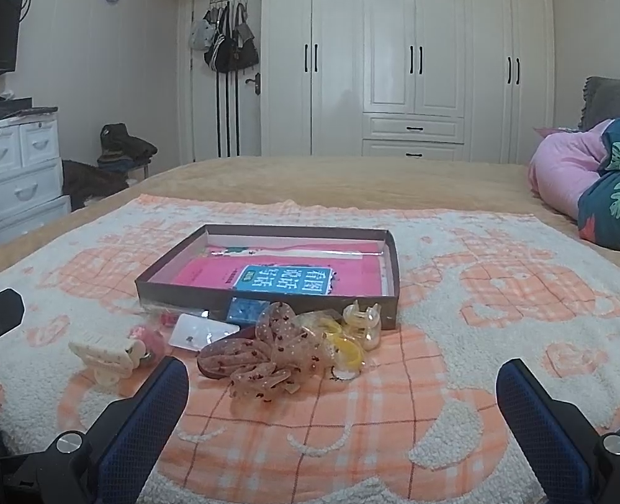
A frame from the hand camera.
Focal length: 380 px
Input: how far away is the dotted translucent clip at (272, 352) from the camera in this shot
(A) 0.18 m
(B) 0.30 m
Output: (B) 0.30 m
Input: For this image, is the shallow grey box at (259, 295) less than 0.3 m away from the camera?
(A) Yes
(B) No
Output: (B) No
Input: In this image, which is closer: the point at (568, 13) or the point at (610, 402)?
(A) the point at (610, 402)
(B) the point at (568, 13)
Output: (A) the point at (610, 402)
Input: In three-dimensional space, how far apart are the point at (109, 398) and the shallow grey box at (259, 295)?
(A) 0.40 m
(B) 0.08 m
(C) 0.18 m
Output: (C) 0.18 m
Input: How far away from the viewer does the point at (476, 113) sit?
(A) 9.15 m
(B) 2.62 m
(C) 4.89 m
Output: (B) 2.62 m
